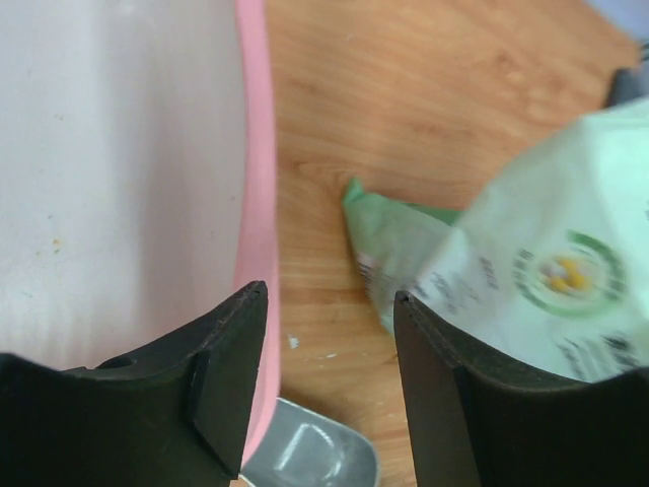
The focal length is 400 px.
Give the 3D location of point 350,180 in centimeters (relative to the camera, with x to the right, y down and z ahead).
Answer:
(1.8, -6.1, 36.3)

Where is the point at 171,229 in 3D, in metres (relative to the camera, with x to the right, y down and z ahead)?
(-0.114, -0.012, 0.282)

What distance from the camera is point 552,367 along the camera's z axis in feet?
0.706

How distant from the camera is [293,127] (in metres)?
0.332

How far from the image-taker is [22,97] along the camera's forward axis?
0.233m

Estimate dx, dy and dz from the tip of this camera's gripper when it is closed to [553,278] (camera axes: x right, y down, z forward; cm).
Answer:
(11.3, -0.3, 4.8)

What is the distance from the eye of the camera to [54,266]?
244 mm

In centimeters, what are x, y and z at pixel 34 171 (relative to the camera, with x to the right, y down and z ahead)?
(-17.9, -4.6, 23.7)

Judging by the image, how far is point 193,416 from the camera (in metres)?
0.073

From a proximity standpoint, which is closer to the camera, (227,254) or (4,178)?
(4,178)

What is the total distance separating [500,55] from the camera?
476 millimetres

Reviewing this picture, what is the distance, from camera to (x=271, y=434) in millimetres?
319

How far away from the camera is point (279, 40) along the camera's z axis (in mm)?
323

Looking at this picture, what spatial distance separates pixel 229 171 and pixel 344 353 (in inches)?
7.46

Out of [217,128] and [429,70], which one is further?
[429,70]

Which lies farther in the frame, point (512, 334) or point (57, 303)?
point (57, 303)

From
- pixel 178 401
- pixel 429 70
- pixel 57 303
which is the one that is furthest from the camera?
pixel 429 70

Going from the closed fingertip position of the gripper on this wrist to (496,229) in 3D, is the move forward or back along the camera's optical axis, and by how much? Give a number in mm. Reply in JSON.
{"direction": "forward", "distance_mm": 63}

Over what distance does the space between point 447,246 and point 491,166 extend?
27.9 centimetres

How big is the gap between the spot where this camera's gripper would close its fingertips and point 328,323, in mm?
210

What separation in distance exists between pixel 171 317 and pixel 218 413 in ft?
0.702

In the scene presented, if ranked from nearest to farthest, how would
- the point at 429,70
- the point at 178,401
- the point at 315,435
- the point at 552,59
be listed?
the point at 178,401, the point at 315,435, the point at 429,70, the point at 552,59

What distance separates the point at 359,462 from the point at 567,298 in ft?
0.782

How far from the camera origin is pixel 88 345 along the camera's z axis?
0.256 meters

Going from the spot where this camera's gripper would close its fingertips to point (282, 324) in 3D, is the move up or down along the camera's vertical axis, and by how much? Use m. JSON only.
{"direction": "down", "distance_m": 0.046}

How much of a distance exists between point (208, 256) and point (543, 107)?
481 mm

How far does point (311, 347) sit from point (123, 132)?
0.725 ft
